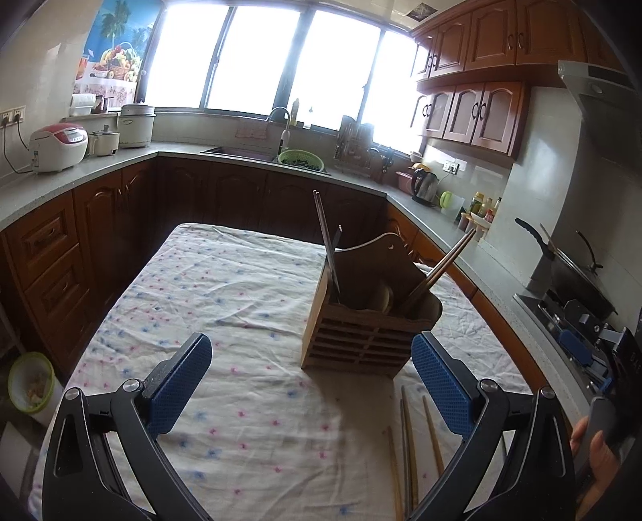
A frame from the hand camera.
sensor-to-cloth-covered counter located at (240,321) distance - 0.352 meters
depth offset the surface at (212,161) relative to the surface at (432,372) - 1.163 meters
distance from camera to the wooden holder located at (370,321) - 0.265 meters
